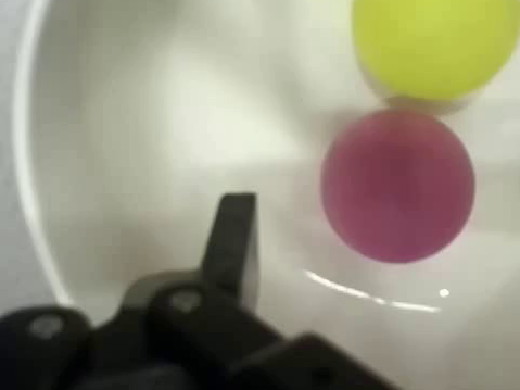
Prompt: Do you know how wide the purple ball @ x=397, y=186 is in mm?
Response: Best guess: 39 millimeters.

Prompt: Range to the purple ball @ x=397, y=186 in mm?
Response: Maybe 198 millimeters.

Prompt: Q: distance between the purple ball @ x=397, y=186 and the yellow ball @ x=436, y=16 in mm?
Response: 47 millimeters or so.

